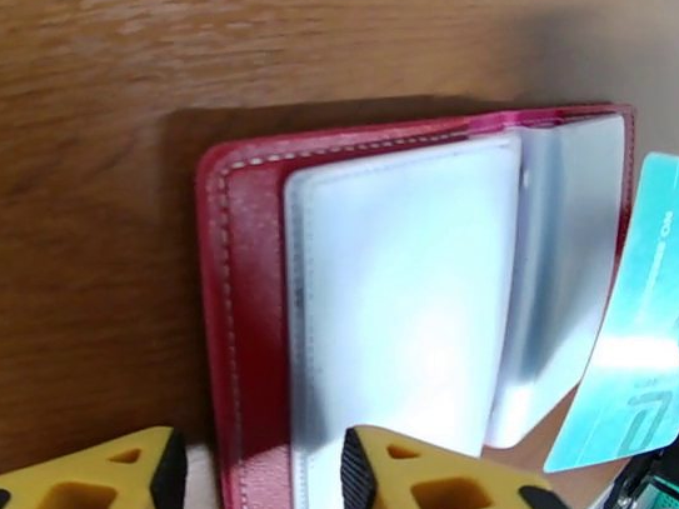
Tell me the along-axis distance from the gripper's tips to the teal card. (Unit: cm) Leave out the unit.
1.3

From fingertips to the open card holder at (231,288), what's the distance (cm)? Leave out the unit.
3.3

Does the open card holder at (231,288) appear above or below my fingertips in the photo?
above

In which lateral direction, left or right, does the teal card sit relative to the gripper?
right

